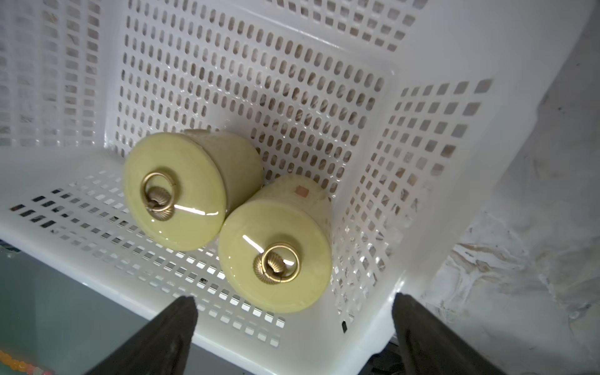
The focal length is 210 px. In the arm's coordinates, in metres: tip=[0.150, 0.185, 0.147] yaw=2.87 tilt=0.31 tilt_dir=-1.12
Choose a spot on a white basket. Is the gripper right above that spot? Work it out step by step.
White basket: pixel (378, 97)
Going straight down, the gripper lands at: (308, 262)
Offset right in the image ≈ 0.045 m
Offset up in the image ≈ 0.101 m
Image right, in the arm's axes = (cos(yaw), sin(yaw)) = (cos(2.87), sin(2.87)) = (-0.963, 0.268)
Image up, in the arm's axes = (-sin(yaw), cos(yaw)) = (-0.268, -0.963)
Move = offset right × image right + offset up × image up = 0.045 × (-0.963, 0.268) + 0.101 × (-0.268, -0.963) = (-0.070, -0.085) m
New position = tip + move = (0.150, 0.185) + (-0.070, -0.085) = (0.080, 0.100) m
Distance to move = √((-0.070)² + (-0.085)²) = 0.110 m
Lined up (within 0.02 m)? 0.110 ≥ 0.02, so no
